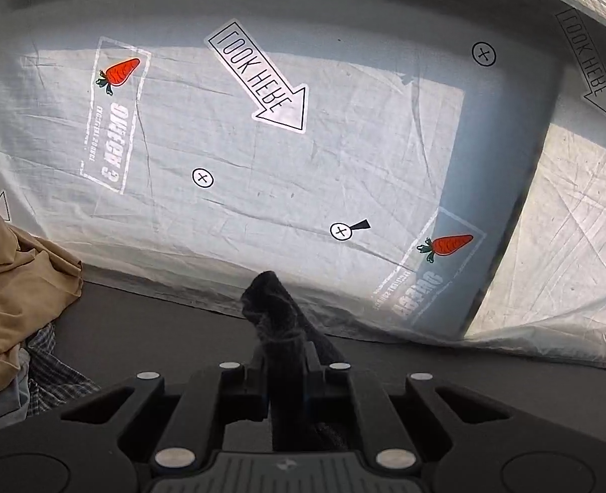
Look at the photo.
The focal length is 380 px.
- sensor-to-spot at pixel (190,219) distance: 50 centimetres
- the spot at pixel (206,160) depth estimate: 45 centimetres
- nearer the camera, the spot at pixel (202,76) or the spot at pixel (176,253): the spot at pixel (202,76)
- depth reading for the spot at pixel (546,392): 46 centimetres
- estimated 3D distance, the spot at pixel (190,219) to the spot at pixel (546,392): 60 centimetres
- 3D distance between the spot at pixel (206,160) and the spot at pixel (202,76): 11 centimetres
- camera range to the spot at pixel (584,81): 33 centimetres
